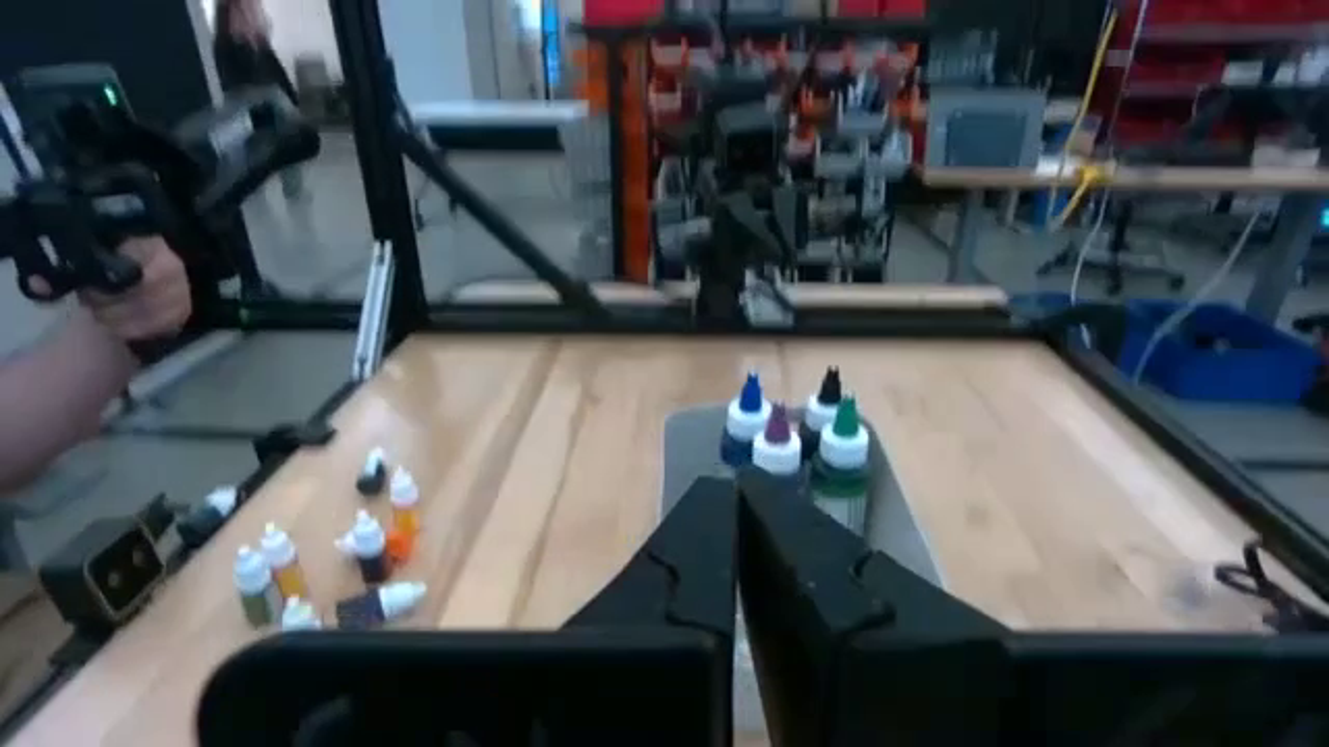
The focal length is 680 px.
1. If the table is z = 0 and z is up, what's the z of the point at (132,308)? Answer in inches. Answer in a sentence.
Relative to the table, the height of the point at (132,308) is 5.9 in.
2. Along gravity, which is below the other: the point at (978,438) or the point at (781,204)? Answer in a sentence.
Of the point at (978,438) and the point at (781,204), the point at (978,438) is lower.
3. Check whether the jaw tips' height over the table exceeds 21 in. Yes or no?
No.
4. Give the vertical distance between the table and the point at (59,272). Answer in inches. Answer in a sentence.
Measured up from the table, the point at (59,272) is at 7.2 in.
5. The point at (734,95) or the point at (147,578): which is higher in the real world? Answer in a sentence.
Of the point at (734,95) and the point at (147,578), the point at (734,95) is higher.
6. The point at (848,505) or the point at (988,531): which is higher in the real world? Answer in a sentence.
The one that's higher is the point at (848,505).
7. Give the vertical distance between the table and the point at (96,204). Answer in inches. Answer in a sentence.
Measured up from the table, the point at (96,204) is at 8.6 in.
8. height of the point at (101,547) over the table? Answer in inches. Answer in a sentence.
Relative to the table, the height of the point at (101,547) is 2.1 in.
